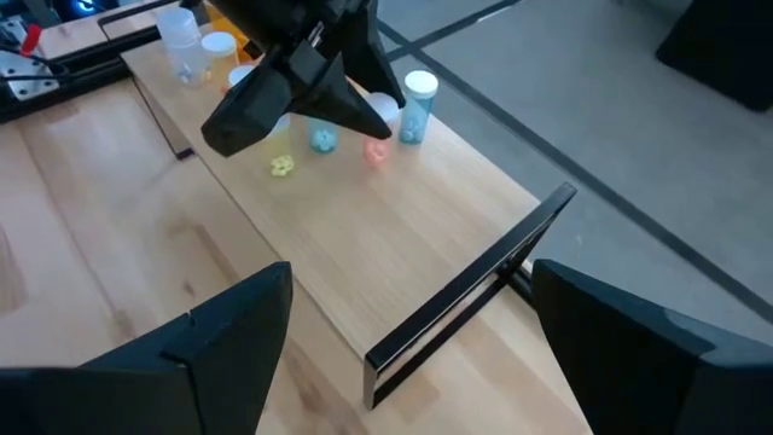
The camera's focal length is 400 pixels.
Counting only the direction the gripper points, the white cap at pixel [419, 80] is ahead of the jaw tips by twenty-three centimetres.
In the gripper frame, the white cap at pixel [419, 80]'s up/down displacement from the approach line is five centimetres up.
